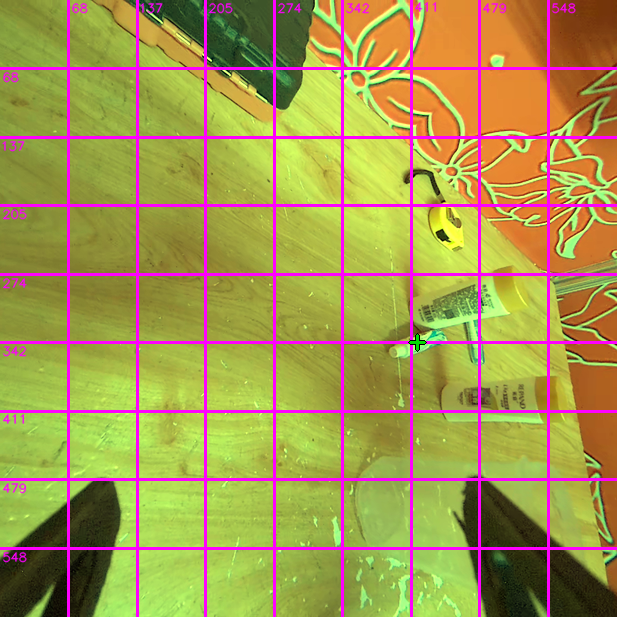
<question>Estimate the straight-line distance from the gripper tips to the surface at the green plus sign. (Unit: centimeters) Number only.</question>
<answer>32.1</answer>
